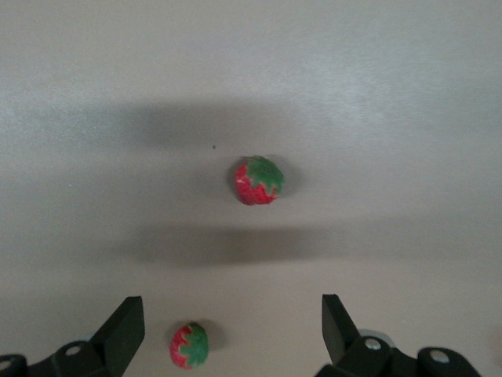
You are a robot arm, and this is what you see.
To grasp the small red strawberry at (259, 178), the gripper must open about 3.2 cm.
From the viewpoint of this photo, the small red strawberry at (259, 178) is 20.0 cm away.
